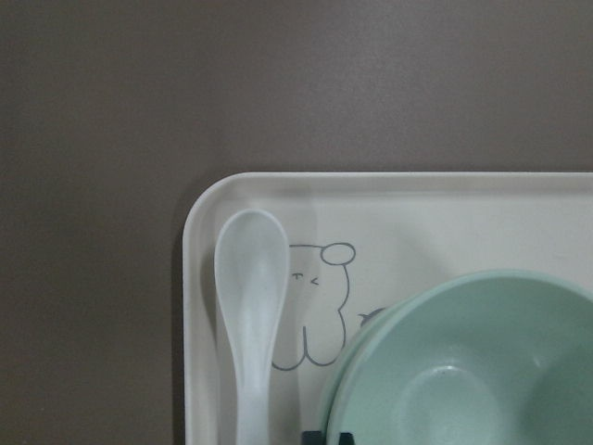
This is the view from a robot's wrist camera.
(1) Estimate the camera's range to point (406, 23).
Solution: About 10.4 inches from the camera.
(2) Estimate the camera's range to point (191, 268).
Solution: About 8.1 inches from the camera.
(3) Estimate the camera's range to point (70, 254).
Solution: About 8.2 inches from the camera.
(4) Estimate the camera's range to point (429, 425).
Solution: About 8.3 inches from the camera.
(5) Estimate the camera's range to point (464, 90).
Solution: About 10.4 inches from the camera.
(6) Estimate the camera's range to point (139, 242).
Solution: About 8.4 inches from the camera.
